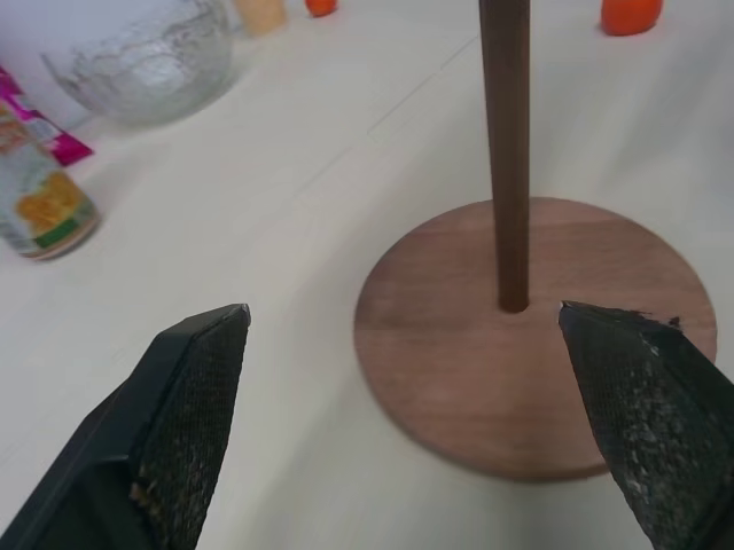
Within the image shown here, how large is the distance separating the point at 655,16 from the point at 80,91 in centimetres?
52.3

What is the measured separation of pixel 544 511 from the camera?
0.15 meters

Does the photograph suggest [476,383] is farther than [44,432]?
No

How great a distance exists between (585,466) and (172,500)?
0.429 feet

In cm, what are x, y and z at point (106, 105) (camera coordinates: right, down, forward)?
(-26.4, -17.5, 45.8)

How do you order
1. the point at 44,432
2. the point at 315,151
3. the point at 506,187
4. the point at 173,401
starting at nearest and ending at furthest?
the point at 173,401
the point at 506,187
the point at 44,432
the point at 315,151

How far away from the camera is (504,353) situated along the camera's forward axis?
18.0 cm

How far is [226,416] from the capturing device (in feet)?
0.29

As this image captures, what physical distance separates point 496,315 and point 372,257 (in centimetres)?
8.5

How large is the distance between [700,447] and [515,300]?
0.419 ft

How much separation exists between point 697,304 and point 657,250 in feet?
0.10

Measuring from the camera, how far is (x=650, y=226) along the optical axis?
8.54 inches

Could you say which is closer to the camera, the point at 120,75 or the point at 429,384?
the point at 429,384

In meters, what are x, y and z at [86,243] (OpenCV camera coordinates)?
(-0.216, -0.026, 0.348)

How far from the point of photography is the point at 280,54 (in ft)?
1.74

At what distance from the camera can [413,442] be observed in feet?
0.58

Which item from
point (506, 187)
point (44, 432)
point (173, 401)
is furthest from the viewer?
point (44, 432)

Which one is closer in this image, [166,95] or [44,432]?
[44,432]

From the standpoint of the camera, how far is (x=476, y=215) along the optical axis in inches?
9.36

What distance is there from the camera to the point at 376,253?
0.26 metres

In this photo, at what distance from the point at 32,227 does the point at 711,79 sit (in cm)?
48.1

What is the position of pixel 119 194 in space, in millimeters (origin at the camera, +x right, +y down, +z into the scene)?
(-211, -71, 387)

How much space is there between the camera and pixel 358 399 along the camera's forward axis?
19.7 cm
